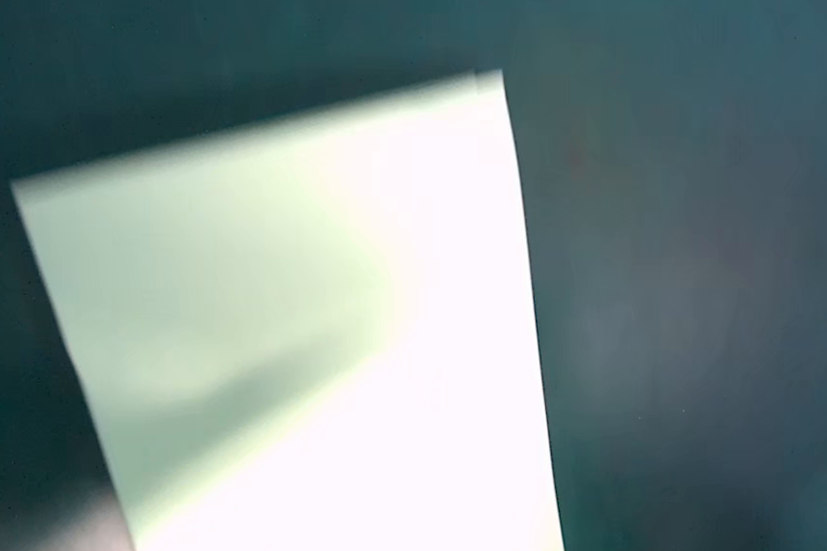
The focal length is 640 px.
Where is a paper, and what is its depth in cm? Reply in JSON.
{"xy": [286, 274], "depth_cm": 13.2}
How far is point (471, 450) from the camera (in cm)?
16.0
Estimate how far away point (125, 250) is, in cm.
11.6
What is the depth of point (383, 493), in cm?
14.8
